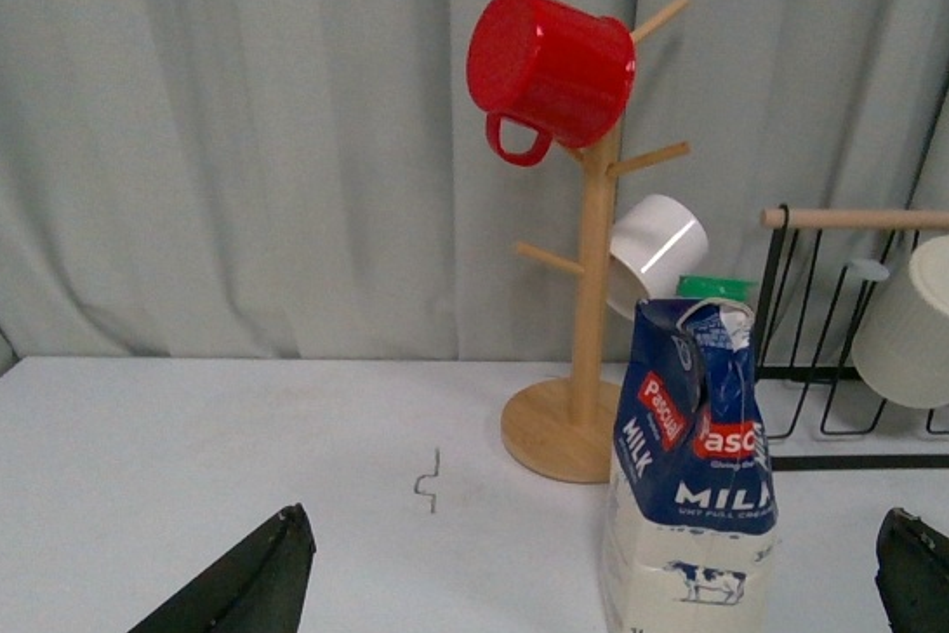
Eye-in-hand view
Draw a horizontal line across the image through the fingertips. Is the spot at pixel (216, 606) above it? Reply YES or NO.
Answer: NO
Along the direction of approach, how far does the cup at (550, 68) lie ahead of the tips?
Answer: 30 cm
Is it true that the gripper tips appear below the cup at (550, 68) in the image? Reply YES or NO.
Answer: YES
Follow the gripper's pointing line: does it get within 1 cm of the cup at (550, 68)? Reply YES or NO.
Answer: NO
